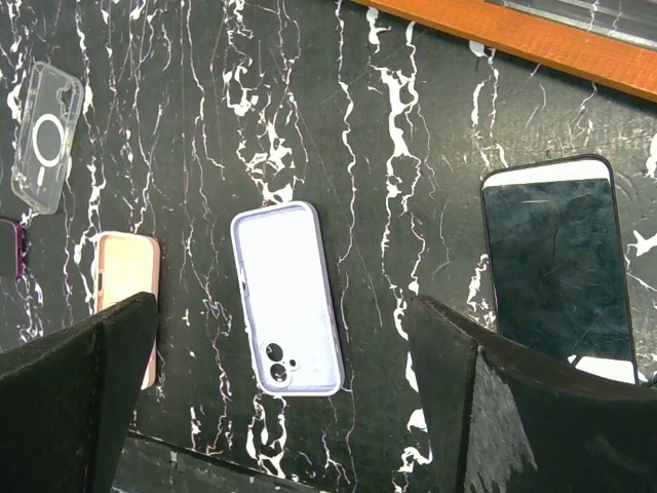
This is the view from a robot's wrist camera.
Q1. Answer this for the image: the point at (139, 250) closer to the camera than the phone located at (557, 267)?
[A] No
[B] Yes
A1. A

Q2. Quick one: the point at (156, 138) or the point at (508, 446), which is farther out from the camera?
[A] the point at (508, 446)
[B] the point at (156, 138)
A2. B

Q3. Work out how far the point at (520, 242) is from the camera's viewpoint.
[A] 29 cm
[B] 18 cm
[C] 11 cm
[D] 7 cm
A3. A

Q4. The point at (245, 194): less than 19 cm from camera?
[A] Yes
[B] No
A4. B

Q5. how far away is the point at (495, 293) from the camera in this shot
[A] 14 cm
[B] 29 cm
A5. B

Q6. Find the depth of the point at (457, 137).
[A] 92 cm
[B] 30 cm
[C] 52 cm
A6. B

